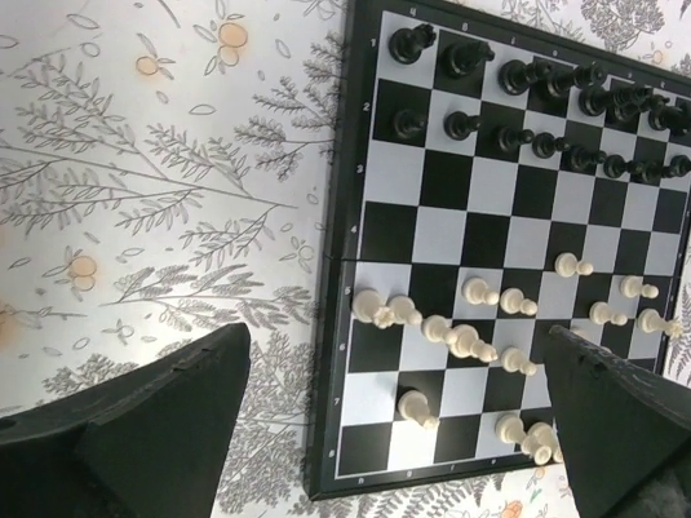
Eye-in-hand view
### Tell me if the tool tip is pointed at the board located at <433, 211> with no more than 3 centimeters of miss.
No

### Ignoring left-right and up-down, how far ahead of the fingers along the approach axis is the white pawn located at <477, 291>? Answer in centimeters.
10.5

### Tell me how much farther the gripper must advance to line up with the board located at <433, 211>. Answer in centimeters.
12.9

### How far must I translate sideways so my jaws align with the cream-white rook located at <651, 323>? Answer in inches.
right by 7.3

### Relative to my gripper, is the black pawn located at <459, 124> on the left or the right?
right

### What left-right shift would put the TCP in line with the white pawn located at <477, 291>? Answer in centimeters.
right by 4.8

